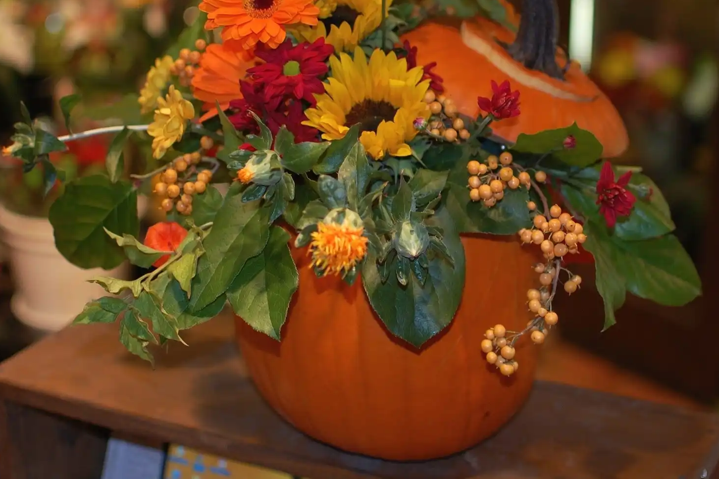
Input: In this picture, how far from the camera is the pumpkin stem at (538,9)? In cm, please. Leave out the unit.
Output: 113.5
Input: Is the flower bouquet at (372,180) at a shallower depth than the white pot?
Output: yes
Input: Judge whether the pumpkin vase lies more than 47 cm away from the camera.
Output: yes
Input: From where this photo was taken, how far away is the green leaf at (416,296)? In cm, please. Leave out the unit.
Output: 103.5
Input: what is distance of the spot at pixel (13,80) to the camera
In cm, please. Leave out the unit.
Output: 186.6
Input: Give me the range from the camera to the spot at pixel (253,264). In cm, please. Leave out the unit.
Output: 105.6
